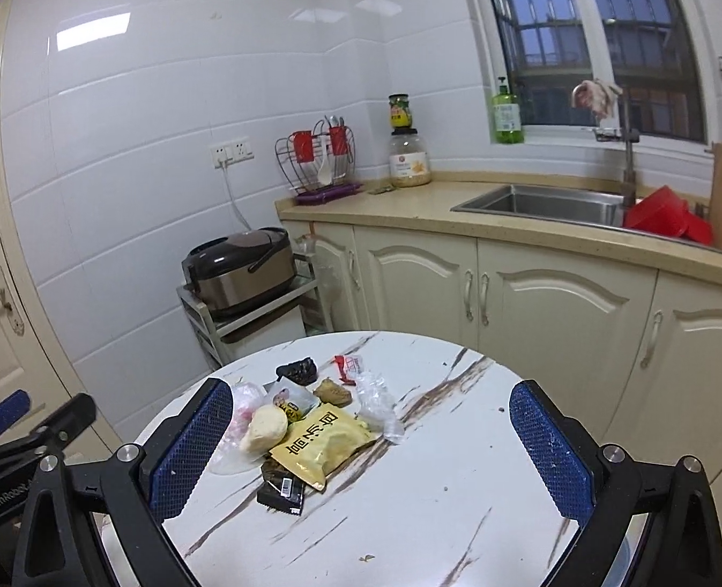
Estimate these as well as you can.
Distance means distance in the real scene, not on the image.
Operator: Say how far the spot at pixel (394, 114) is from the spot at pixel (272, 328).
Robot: 99.7cm
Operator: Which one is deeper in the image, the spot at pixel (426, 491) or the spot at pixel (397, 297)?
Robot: the spot at pixel (397, 297)
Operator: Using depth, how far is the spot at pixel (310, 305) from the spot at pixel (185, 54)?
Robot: 112.5cm
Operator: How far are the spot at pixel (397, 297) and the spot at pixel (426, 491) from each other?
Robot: 78.9cm
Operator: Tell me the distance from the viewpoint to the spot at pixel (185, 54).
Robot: 88.5cm
